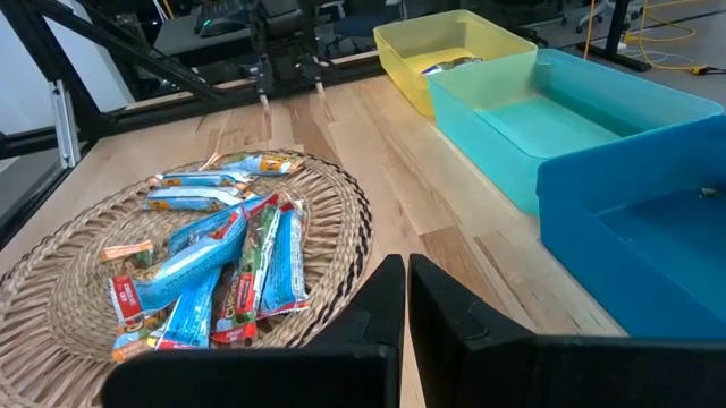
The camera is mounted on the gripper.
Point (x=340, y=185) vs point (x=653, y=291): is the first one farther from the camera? yes
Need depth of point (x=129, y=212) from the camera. 0.428 meters
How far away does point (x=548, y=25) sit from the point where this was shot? 2.717 meters
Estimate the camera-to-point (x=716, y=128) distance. 0.319 meters
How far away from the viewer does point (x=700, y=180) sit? 0.349 meters
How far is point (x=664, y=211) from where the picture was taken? 0.331 meters
